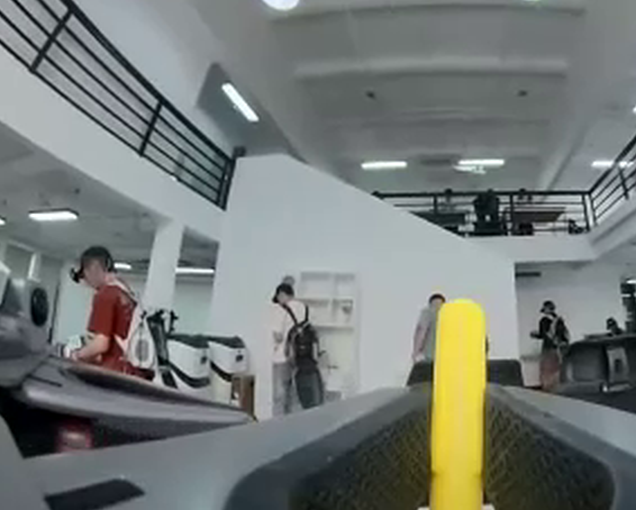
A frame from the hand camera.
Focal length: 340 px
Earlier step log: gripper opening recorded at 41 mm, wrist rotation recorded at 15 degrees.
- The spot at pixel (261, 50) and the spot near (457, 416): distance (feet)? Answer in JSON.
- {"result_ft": 20.7}
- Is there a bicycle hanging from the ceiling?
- No, there is no bicycle hanging from the ceiling.
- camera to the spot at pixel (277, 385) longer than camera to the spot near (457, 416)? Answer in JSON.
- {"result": true}
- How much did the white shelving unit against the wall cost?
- The photo can't show what the shelving unit cost.
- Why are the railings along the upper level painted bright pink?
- The railings aren't pink; they are black.
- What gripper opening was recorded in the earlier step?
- 41 mm
